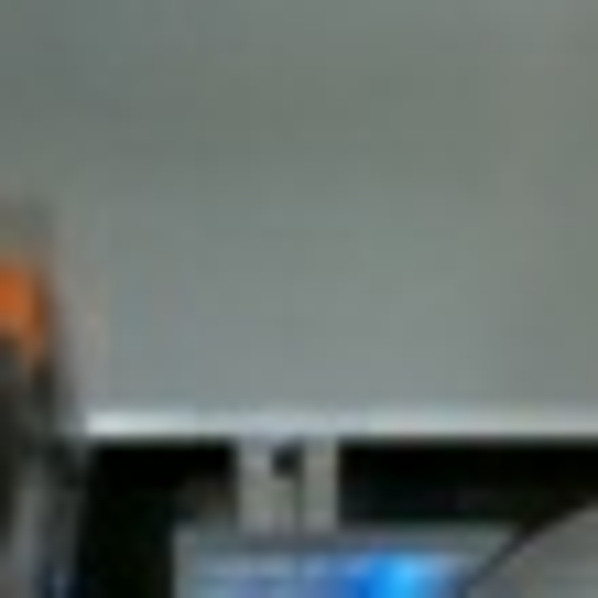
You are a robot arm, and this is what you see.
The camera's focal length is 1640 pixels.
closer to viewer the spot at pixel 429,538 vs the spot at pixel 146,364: The spot at pixel 146,364.
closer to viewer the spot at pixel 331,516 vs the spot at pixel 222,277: The spot at pixel 222,277.
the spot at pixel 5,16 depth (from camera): 8 inches.
